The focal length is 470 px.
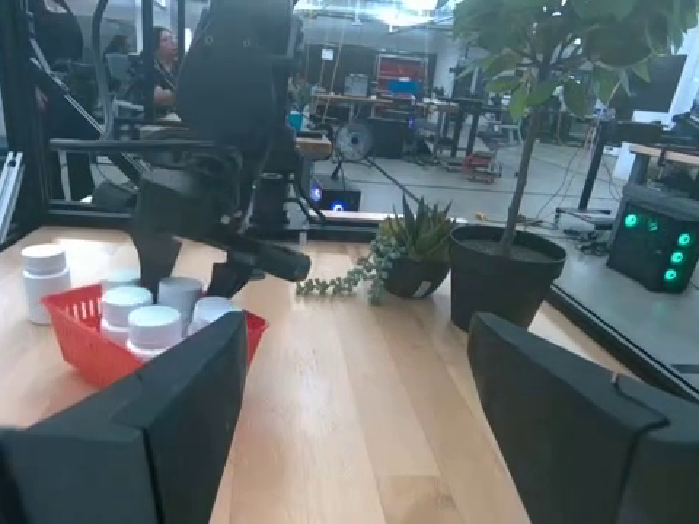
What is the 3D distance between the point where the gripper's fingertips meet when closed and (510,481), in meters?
0.27

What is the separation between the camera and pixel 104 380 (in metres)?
0.34

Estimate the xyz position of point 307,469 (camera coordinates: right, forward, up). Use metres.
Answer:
(-0.028, 0.309, -0.137)

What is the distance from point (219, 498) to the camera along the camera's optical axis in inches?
10.91

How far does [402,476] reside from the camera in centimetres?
31.3

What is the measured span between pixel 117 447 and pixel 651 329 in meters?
3.00

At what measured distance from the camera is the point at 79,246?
24.23 inches

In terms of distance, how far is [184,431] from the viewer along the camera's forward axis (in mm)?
68

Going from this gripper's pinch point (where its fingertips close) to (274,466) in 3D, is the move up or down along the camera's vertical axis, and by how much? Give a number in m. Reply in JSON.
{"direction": "down", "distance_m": 0.117}

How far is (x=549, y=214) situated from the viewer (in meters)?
4.05

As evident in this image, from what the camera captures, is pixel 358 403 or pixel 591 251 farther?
pixel 591 251

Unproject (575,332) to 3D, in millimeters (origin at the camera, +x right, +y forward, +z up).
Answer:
(253, 543, -79)

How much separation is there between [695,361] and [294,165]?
2.42 m

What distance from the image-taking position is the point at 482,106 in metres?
4.56

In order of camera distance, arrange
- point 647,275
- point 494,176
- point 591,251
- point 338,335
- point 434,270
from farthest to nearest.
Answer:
1. point 494,176
2. point 591,251
3. point 647,275
4. point 434,270
5. point 338,335

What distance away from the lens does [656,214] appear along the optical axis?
312.6 centimetres

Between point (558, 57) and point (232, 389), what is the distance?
0.43m

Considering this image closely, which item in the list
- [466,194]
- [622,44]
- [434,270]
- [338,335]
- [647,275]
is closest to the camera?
[622,44]

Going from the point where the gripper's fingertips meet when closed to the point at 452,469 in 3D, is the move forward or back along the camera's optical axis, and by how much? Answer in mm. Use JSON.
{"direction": "forward", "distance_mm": 216}

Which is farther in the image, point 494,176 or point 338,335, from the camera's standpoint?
point 494,176

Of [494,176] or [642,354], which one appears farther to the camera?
[494,176]

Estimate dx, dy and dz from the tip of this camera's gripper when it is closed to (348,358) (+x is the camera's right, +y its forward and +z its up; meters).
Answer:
(-0.004, 0.328, -0.071)

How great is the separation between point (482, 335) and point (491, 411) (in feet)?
0.05

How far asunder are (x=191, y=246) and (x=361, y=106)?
393.9 cm

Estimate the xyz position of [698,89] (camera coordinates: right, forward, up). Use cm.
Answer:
(257.4, 363.8, 127.8)

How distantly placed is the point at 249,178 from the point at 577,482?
0.31m

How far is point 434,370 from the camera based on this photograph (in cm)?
43.7
